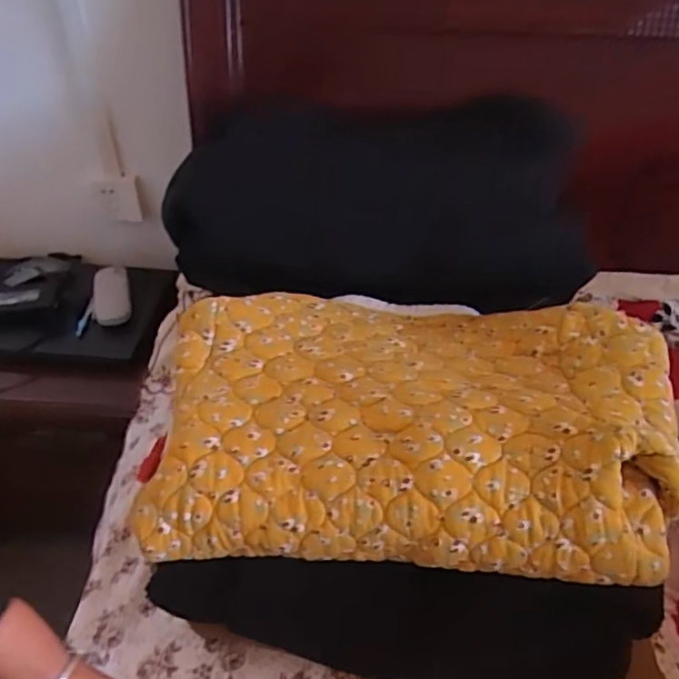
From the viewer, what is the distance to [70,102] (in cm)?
115.7

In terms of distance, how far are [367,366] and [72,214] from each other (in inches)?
35.74

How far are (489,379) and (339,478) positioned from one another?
0.610 ft

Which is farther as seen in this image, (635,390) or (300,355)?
(300,355)

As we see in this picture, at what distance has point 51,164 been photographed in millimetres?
1225

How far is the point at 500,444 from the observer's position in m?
0.523

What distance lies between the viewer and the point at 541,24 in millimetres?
883

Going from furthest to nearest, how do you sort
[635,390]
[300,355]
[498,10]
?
1. [498,10]
2. [300,355]
3. [635,390]

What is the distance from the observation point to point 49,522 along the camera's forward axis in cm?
113.2

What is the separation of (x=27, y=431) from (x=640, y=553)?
1.025 metres

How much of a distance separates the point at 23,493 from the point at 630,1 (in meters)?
1.266

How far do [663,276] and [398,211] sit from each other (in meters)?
0.516

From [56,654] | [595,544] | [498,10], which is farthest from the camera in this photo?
[498,10]

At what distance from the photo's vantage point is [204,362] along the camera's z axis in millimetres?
627

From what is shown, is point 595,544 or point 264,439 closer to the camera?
point 595,544

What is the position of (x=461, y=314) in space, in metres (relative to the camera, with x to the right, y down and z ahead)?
(0.146, -0.030, 0.727)

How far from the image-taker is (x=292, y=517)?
1.694 ft

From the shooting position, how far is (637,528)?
19.07 inches

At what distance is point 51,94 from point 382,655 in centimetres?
112.3

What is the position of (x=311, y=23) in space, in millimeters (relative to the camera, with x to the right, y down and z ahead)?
(-44, -500, 987)

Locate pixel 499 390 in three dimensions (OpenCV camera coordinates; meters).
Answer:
(0.154, 0.049, 0.582)

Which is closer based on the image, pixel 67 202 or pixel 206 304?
pixel 206 304

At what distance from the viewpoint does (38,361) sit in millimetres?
1098
